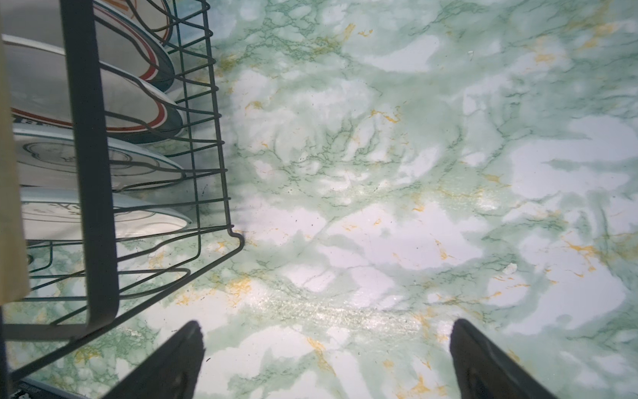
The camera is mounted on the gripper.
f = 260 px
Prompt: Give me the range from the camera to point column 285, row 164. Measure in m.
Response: 0.27

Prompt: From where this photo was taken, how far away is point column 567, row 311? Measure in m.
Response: 0.20

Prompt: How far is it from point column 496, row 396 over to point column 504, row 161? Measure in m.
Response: 0.19

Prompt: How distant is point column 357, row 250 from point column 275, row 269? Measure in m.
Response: 0.09

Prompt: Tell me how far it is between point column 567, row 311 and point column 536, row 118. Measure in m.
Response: 0.14

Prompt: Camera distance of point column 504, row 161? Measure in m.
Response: 0.20

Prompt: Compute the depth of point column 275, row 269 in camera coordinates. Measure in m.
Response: 0.27

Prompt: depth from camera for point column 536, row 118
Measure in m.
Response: 0.19

